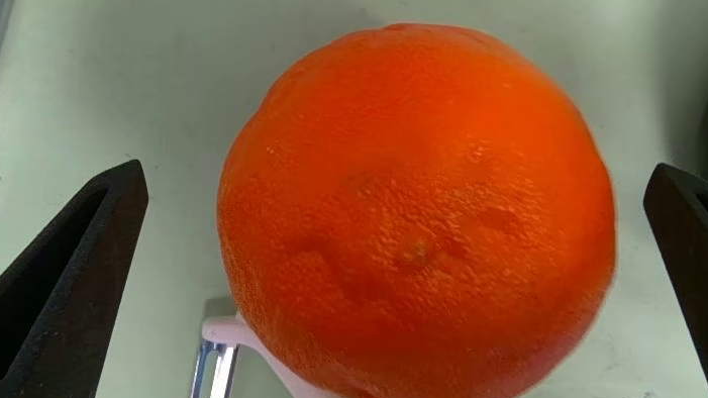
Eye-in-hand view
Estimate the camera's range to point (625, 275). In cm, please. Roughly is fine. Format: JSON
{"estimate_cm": 17}
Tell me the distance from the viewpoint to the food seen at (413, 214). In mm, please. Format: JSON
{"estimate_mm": 94}
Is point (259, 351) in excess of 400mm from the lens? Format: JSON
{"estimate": false}
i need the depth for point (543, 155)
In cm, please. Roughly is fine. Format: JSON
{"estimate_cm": 10}
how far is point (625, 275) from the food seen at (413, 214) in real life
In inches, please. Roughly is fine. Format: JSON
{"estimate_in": 4}
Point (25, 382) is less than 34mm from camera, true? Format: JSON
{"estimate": false}
